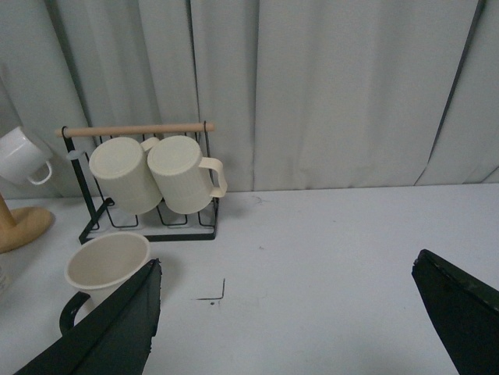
> Gripper tips nearest to the rack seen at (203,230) or the cup seen at (179,167)?
cup
> In this wrist-cam shot, is the small white mug seen at (118,162) on the left or the right side of the fingers?
left
> Along the approach direction, how far is the small white mug seen at (118,162) past the fingertips (inches)? Just the number.
11.9
